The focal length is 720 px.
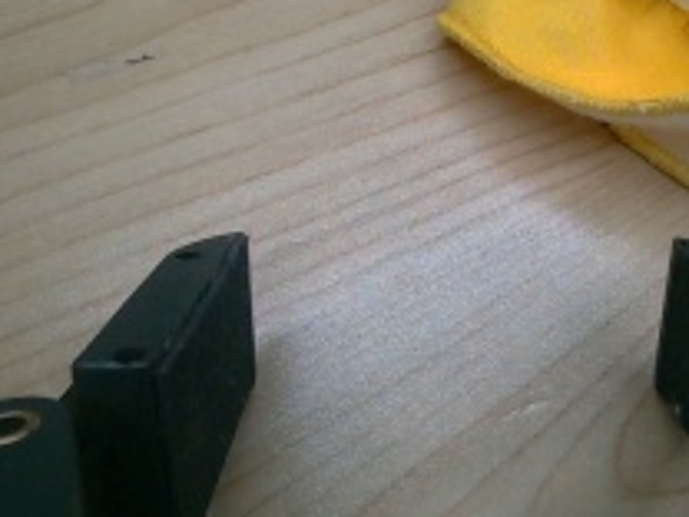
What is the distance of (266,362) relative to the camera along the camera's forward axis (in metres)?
0.110

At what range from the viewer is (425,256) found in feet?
0.384

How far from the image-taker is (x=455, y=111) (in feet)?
0.429

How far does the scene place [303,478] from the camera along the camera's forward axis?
101 mm

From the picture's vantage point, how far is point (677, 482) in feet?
0.322

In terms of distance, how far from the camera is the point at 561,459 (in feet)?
0.330

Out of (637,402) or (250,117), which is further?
(250,117)

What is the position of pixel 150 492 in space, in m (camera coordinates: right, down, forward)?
(-0.018, 0.022, 0.068)

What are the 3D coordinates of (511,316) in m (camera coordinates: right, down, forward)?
(0.026, 0.009, 0.111)

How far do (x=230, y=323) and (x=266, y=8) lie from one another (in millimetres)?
84

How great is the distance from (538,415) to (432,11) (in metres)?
0.084

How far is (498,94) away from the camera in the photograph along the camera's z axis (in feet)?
0.434

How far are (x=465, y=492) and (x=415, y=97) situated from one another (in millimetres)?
71

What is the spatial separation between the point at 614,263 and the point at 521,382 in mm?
26

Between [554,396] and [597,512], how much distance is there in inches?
0.67

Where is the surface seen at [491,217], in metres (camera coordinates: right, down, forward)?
(0.025, -0.007, 0.120)

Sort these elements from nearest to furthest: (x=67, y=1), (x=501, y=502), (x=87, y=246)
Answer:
1. (x=501, y=502)
2. (x=87, y=246)
3. (x=67, y=1)

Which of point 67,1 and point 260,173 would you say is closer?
point 260,173

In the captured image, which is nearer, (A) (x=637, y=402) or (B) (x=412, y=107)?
(A) (x=637, y=402)

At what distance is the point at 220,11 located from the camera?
146 mm

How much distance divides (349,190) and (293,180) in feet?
0.033

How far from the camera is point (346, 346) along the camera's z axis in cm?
11.0

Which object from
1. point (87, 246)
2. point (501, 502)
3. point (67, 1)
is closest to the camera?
point (501, 502)
